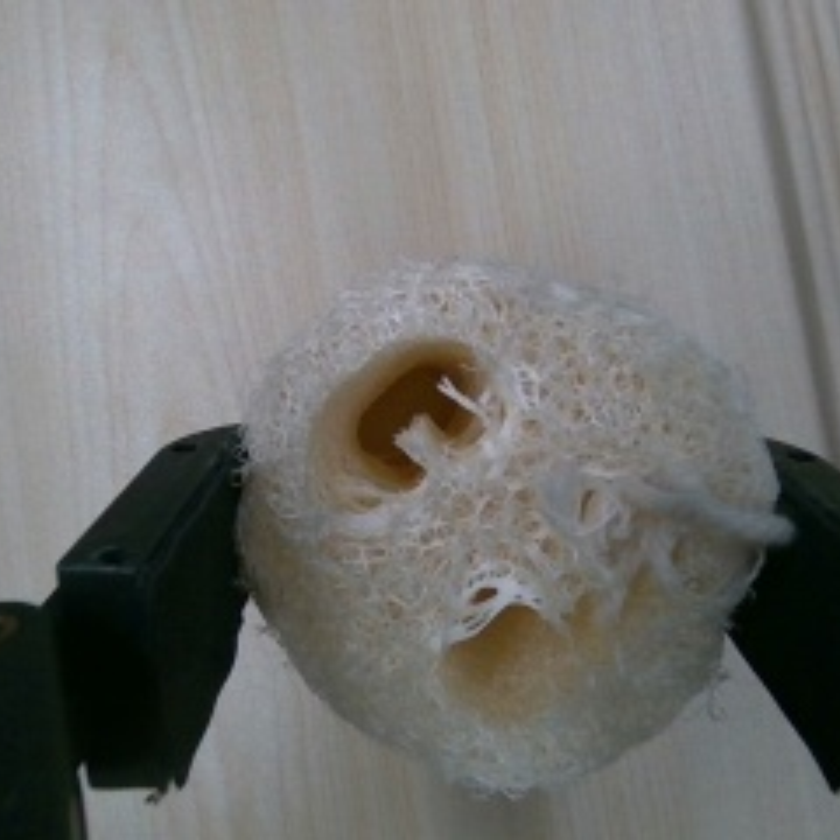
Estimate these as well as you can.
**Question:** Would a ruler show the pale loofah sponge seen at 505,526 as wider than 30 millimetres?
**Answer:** Yes

